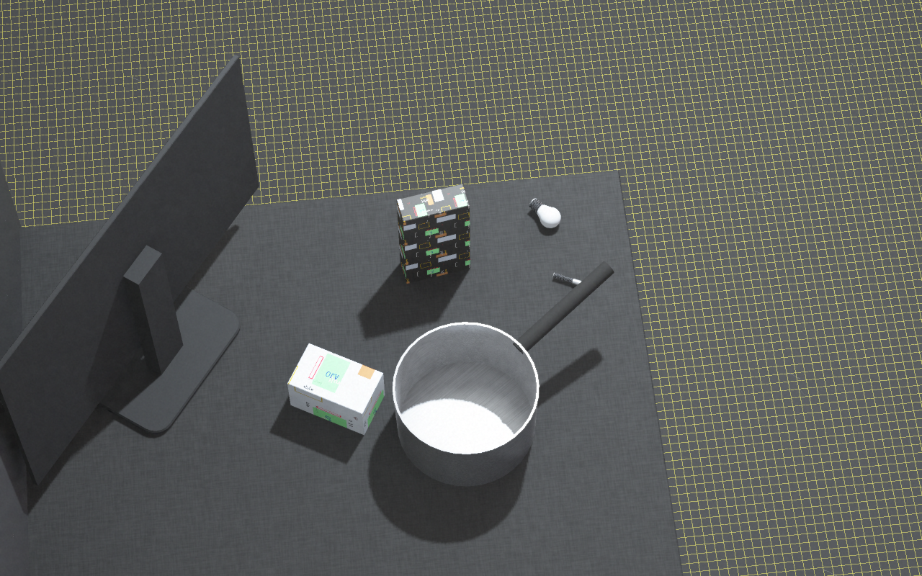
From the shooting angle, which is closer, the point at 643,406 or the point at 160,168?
the point at 160,168

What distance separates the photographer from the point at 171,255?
11.396 ft

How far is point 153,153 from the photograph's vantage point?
4.703m

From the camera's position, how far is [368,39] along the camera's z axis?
482.0 cm

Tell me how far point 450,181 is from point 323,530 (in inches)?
51.81

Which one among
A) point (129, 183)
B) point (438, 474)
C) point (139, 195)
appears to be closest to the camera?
point (139, 195)

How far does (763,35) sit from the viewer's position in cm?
481.7

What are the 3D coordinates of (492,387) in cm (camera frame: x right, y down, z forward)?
(4.4, 14.1, 357.3)

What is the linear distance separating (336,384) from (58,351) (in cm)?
41.9

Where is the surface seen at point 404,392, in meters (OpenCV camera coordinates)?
(-0.079, 0.147, 3.550)

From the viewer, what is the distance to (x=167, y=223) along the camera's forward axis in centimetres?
340.5

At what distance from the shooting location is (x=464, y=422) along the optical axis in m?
3.548

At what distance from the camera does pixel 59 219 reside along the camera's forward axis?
463.9cm

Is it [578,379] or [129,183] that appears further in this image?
[129,183]

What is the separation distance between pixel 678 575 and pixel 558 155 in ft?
4.627

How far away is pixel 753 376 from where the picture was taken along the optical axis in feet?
14.686

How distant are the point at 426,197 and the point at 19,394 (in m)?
0.644

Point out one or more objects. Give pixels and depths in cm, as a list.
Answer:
- bulb [546,214]: 367.7 cm
- monitor [138,293]: 336.8 cm
